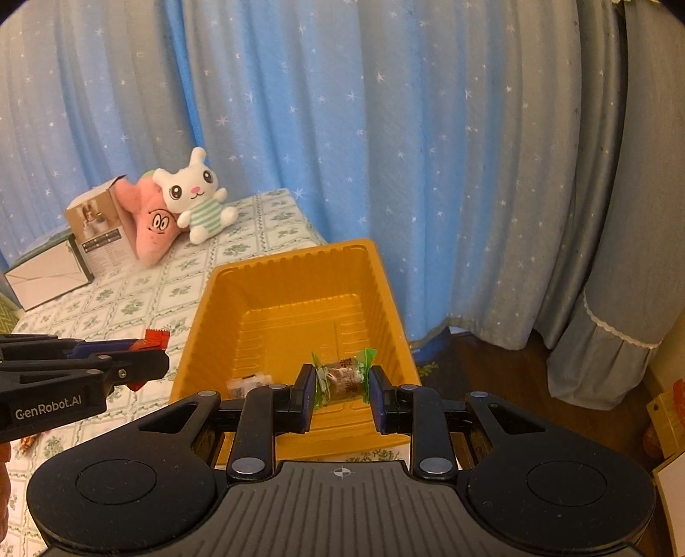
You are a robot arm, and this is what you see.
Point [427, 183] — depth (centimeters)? I'd estimate 84.7 cm.
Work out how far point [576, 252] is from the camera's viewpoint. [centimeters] Maybe 87.3 cm.
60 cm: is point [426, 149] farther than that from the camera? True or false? True
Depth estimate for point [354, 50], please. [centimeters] Approximately 61.6 cm.
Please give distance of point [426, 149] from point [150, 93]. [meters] It's about 0.735 m.
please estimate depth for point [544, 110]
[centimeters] Its depth is about 64.4 cm.
